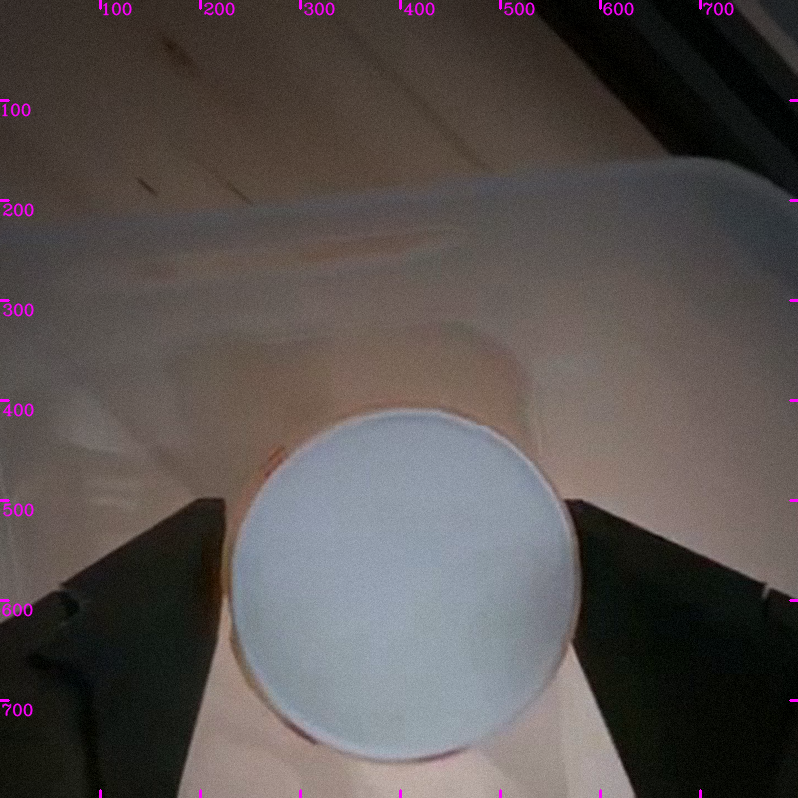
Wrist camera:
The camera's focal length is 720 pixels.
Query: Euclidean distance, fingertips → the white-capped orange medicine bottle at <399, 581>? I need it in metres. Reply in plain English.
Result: It measures 0.020 metres.
